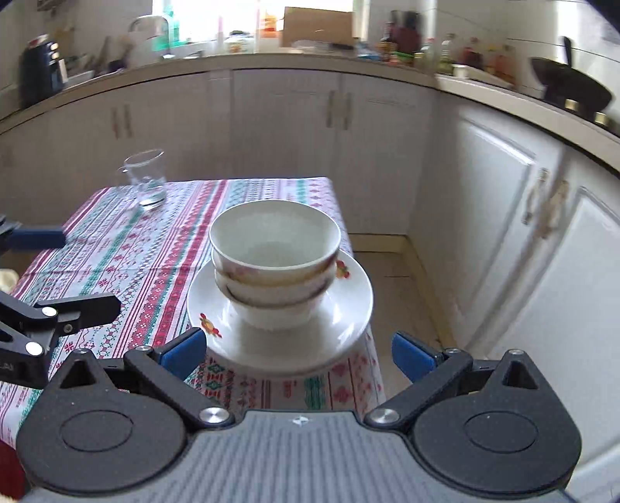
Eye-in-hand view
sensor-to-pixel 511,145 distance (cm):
53.1
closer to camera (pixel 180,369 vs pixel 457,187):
pixel 180,369
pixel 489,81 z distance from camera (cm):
80.7
